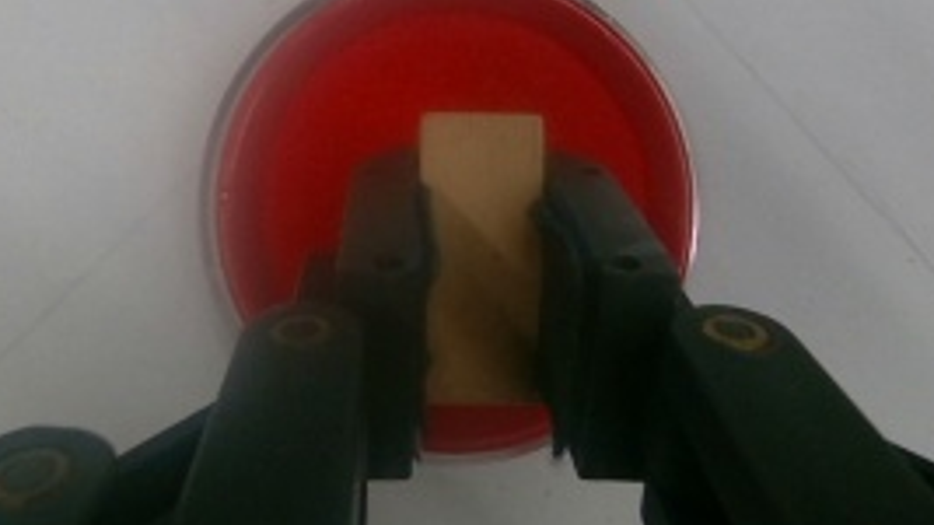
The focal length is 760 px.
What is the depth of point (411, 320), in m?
0.076
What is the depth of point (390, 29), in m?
0.121
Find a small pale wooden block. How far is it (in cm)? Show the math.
Pixel: (480, 148)
Opposite edges: (482, 117), (482, 400)
Size in pixels = 400 - 117 = 283 px
True size ≈ 3.5 cm
Depth = focal length * true size / size in pixels = 760 * 3.5 / 283 = 9.4 cm
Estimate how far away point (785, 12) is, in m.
0.145
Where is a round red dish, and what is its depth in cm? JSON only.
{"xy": [442, 33], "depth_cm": 12.2}
